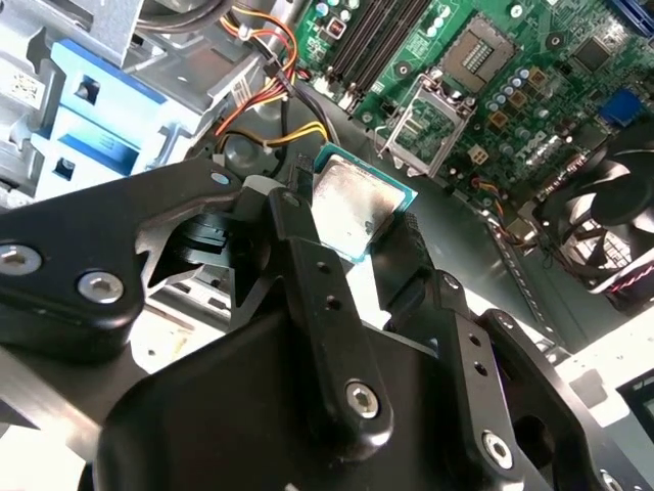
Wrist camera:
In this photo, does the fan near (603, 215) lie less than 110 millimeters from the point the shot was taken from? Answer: no
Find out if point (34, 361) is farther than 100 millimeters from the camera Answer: no
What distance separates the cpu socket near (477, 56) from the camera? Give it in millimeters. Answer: 288
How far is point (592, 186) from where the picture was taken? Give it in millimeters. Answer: 272
